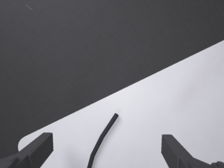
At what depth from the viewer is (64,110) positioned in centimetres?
15.7

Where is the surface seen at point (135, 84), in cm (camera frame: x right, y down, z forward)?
(2.5, 0.0, 15.2)

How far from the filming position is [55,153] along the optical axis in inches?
6.41

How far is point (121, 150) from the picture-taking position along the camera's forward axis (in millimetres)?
161

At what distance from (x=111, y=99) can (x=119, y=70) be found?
0.032 metres

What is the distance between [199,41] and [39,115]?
190mm

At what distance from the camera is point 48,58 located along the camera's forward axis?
15.0cm

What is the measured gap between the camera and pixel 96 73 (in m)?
0.151

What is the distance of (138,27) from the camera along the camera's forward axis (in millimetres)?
145

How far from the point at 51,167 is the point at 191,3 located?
23.4 centimetres

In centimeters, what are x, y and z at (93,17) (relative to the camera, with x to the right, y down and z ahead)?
(-1.9, -6.8, 14.4)

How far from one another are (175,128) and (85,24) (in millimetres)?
149

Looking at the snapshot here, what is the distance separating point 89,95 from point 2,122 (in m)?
0.105

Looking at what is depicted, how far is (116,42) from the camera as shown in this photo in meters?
0.147

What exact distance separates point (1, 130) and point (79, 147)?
0.091m

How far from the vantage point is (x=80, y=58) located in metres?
0.150

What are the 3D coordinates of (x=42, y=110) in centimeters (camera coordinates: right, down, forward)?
(-7.8, 2.9, 15.7)

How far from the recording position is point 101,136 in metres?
0.154
